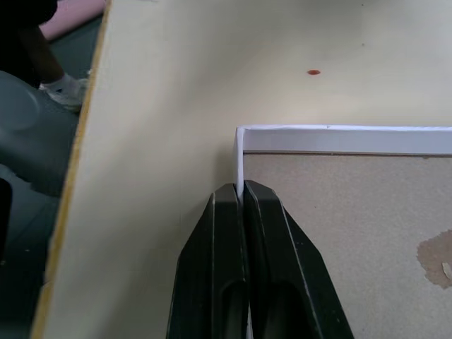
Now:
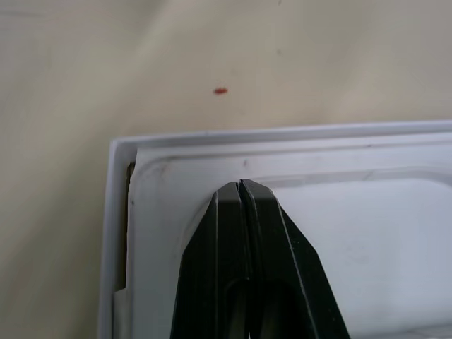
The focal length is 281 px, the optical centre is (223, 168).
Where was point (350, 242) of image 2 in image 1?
out of view
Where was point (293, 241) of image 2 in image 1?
on the gripper
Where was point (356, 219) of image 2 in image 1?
out of view
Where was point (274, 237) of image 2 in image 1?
on the gripper
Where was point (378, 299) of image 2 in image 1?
out of view
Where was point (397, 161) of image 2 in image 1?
out of view
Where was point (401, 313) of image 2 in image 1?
out of view
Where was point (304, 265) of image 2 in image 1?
on the gripper
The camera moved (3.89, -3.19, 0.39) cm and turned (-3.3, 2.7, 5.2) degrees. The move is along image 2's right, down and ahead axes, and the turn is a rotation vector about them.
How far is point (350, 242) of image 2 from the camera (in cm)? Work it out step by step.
Same point in image 1: out of view, so can't triangulate
Depth by eye: about 10.4 cm
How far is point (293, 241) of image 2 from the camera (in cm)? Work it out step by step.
Same point in image 1: it moves with the camera, so can't triangulate
Depth by eye: about 6.5 cm
